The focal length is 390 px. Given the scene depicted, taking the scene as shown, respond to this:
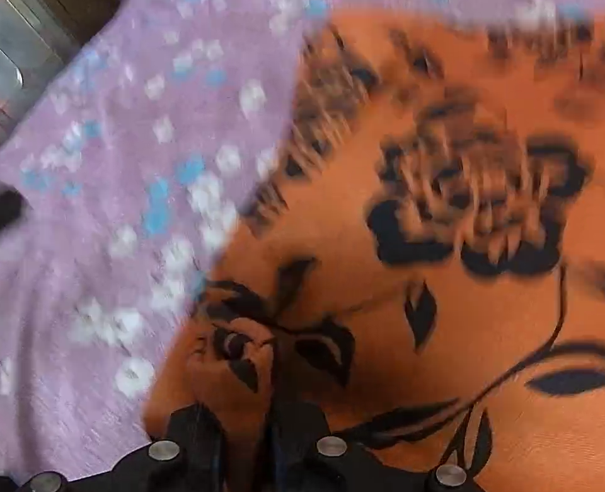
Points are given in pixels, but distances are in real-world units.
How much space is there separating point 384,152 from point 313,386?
8.4cm

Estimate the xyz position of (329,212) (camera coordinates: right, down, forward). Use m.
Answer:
(0.009, -0.011, 0.130)

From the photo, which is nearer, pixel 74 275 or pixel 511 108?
pixel 511 108

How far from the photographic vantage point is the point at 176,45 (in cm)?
38.9

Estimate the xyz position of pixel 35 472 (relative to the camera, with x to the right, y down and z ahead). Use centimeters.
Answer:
(-14.6, 12.9, 15.3)

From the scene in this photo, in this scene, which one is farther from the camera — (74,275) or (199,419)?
(74,275)

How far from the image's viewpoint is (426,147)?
132 mm

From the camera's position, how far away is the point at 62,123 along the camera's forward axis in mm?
382

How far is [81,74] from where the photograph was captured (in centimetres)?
46.9

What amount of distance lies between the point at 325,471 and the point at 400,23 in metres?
0.204

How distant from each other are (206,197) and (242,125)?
64mm

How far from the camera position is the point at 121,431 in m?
0.155

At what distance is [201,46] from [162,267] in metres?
0.274

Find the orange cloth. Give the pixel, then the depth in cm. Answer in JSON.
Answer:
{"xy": [484, 269], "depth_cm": 10.4}

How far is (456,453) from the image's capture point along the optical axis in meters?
0.084

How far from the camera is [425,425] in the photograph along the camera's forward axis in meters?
0.091

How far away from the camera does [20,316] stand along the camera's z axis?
8.66 inches

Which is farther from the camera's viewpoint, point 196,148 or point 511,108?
point 196,148
